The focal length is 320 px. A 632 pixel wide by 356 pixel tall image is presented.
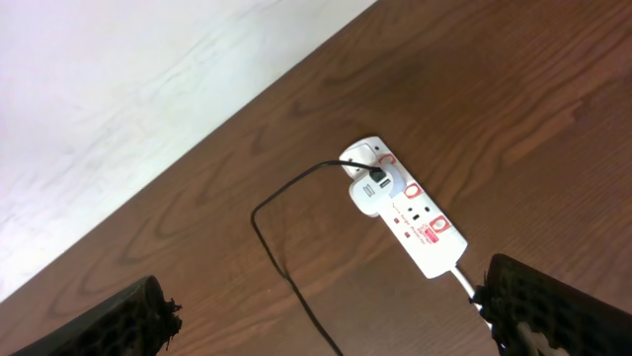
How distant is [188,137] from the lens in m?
0.592

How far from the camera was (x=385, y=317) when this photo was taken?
41.8cm

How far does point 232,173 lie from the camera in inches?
22.46

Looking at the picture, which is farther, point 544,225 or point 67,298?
point 67,298

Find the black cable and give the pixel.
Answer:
(263, 239)

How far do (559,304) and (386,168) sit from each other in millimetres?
350

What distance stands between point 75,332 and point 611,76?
57.6cm

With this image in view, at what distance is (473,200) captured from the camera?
424 millimetres

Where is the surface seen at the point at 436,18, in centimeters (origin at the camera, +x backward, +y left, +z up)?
(-52.2, -20.3, 25.9)

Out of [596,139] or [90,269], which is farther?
[90,269]

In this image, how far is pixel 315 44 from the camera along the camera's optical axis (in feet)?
1.889

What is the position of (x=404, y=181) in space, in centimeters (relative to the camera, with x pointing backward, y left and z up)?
(-41.3, -11.7, -0.6)

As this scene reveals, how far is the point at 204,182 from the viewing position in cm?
58.5

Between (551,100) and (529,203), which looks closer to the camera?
(529,203)

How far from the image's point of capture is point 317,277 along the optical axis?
46.5 cm

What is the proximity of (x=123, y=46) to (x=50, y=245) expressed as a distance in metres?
0.464

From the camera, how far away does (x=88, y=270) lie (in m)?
0.623

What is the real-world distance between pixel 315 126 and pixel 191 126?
0.225 m
